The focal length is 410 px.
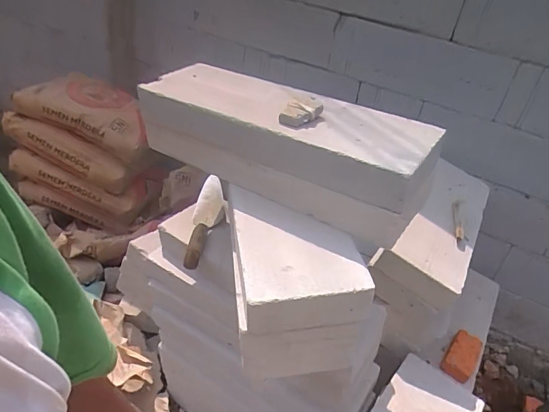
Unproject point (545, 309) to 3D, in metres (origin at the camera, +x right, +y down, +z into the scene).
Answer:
(0.939, 0.358, 1.398)

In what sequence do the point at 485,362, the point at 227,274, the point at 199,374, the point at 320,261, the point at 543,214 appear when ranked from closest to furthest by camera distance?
the point at 320,261, the point at 227,274, the point at 199,374, the point at 543,214, the point at 485,362

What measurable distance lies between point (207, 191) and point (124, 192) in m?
0.702

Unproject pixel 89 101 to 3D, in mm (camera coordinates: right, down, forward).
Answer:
(-666, -375, 1530)

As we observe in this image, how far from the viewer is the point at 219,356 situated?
1.046 m

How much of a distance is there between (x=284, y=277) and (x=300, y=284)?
2.8 centimetres

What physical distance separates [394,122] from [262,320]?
1.320ft

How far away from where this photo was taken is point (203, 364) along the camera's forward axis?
1.092 metres

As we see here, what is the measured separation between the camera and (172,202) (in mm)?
1695

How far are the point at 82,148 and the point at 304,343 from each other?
4.102 ft

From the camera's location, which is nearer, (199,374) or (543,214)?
(199,374)

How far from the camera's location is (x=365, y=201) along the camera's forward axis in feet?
2.160

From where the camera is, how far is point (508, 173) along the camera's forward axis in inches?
50.47

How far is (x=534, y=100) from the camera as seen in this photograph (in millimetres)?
1147

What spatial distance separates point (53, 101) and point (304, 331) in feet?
4.437

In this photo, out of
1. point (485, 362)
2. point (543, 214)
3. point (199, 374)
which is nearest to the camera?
point (199, 374)

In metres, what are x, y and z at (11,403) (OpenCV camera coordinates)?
(-0.110, 0.082, 0.178)

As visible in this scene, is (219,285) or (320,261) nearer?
(320,261)

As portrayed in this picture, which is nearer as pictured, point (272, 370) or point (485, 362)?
point (272, 370)

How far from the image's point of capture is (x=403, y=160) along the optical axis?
62.2 cm

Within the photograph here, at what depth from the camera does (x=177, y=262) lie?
1024 mm

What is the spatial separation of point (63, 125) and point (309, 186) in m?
1.189

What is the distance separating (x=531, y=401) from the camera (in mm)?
1493
